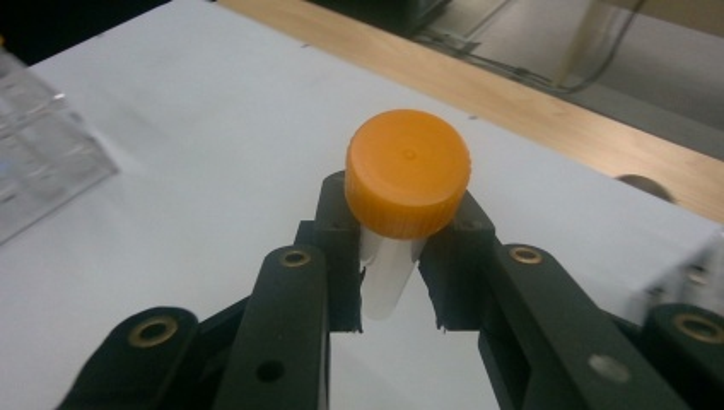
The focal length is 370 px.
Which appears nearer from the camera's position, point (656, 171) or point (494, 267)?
point (494, 267)

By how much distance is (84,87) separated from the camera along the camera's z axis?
1.174ft

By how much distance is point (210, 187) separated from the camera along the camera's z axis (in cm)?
28.7

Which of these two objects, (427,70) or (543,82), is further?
(543,82)

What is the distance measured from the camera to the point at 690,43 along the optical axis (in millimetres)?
1643

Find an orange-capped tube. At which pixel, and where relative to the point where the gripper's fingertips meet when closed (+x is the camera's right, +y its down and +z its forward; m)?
(402, 205), offset (-0.002, -0.006, -0.047)

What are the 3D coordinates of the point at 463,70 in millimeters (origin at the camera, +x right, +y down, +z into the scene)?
(113, -149, 410)

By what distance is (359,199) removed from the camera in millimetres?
70

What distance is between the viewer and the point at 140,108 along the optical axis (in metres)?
0.340

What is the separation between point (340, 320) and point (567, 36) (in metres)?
2.043

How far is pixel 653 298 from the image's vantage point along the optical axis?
21.0cm

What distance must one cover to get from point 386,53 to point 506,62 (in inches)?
53.14

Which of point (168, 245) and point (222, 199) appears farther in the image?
point (222, 199)

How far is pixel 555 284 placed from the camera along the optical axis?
0.214 feet

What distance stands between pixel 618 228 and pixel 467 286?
0.245m

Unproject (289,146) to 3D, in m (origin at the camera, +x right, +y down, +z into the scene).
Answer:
(-0.061, -0.050, 0.313)

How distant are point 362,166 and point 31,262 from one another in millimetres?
289

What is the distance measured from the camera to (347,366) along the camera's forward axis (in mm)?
210
